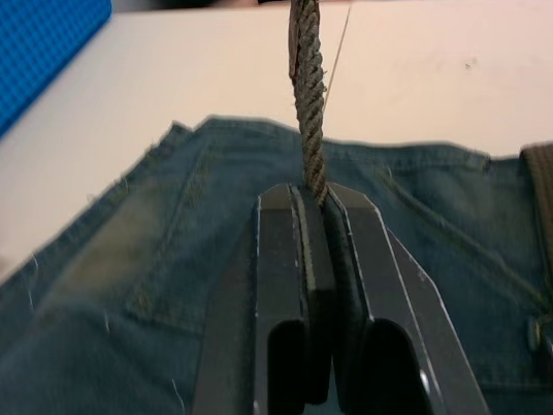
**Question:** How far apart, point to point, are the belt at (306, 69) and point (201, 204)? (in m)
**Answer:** 0.204m

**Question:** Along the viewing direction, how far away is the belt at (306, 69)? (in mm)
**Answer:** Maybe 87mm.

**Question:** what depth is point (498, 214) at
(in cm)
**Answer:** 21.8cm from the camera.

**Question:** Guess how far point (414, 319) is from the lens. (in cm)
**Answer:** Somewhere near 5.8cm.

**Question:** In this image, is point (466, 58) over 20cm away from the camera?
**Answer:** yes

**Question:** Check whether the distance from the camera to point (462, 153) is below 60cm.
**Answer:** yes

